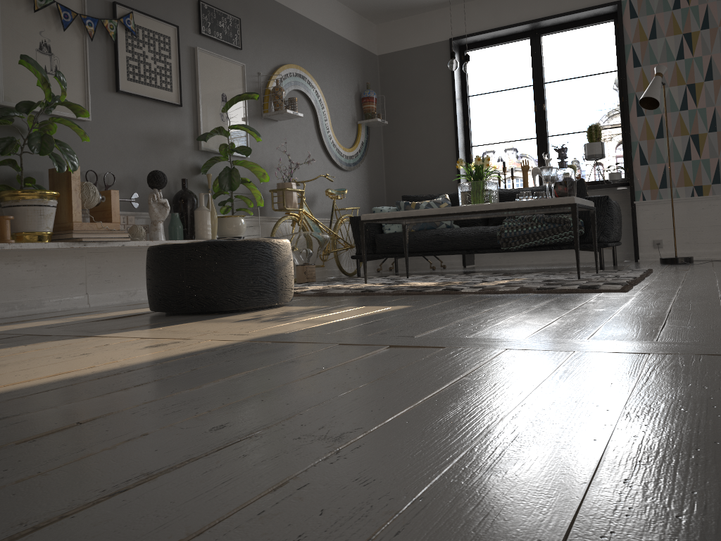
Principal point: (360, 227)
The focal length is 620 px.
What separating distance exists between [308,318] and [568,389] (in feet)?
4.98

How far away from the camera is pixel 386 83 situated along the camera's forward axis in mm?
7552

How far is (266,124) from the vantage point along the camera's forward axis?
556 centimetres

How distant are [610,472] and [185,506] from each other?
46 cm

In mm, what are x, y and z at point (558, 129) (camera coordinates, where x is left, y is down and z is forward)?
(-11626, -5804, 36672)

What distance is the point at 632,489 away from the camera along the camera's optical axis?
634 mm

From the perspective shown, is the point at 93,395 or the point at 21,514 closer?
the point at 21,514

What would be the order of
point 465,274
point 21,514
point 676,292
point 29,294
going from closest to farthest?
point 21,514 → point 676,292 → point 29,294 → point 465,274

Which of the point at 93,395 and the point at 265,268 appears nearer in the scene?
the point at 93,395

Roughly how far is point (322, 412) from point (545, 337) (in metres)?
0.86

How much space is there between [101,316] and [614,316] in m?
2.36

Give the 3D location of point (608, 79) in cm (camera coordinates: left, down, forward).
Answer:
(-1407, -839, 3532)

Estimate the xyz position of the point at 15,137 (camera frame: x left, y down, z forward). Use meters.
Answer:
(1.94, -0.51, 3.51)

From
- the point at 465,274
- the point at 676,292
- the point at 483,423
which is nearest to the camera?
the point at 483,423

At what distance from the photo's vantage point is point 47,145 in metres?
3.18

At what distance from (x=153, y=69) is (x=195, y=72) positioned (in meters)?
0.45

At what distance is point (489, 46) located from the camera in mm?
7152

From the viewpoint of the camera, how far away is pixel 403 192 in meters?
7.43

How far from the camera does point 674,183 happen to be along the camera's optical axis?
237 inches

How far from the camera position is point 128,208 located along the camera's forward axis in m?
4.17

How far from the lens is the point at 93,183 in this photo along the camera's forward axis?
3.94m

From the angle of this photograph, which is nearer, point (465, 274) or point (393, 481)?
point (393, 481)

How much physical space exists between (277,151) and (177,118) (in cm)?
124
